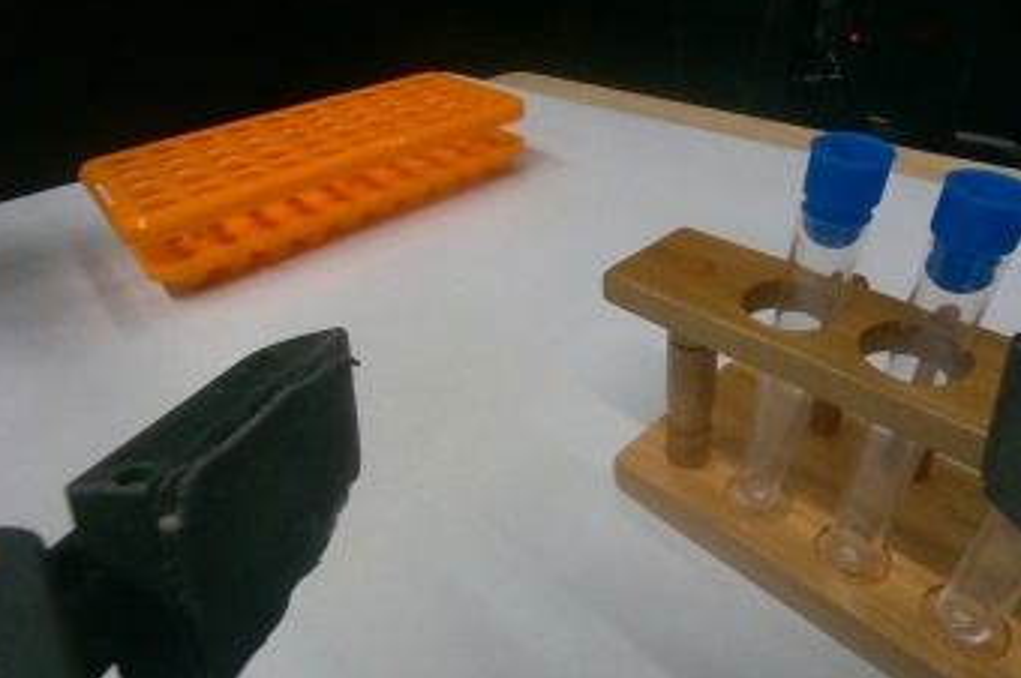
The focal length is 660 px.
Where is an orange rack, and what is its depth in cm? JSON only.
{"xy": [226, 196], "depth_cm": 33.2}
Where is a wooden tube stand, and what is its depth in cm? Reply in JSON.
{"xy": [695, 280], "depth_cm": 16.5}
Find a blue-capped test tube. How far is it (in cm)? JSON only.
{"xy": [848, 163], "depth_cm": 12.3}
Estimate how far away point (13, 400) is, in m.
0.28
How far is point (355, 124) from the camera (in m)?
0.41
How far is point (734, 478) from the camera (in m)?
0.19
